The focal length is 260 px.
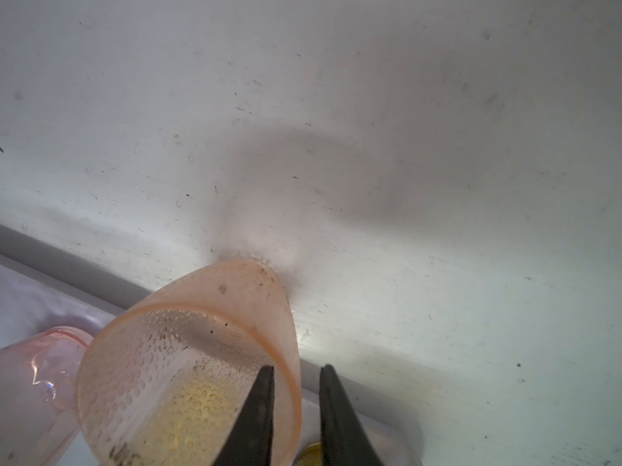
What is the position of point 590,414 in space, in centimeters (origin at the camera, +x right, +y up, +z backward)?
(17.5, -10.7, -17.5)

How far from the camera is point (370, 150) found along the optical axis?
140 millimetres

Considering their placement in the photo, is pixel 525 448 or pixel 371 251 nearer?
pixel 371 251

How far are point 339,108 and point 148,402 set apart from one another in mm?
155

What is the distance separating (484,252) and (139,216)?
0.196m

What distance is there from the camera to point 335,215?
0.147 metres

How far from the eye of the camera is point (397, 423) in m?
0.175

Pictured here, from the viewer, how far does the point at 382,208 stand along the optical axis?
5.79 inches

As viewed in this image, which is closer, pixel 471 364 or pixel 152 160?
pixel 152 160

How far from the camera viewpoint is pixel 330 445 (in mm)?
71

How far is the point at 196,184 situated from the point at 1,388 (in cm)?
12.2

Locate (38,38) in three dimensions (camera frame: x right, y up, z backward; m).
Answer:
(-0.140, 0.094, -0.125)

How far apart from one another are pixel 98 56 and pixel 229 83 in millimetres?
69

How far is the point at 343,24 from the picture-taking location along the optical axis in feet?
0.420

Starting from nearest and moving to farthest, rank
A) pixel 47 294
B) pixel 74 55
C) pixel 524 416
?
pixel 74 55, pixel 47 294, pixel 524 416

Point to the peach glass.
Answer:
(187, 363)

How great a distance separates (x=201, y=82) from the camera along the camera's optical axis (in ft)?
0.430

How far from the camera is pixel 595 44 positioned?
0.434 ft
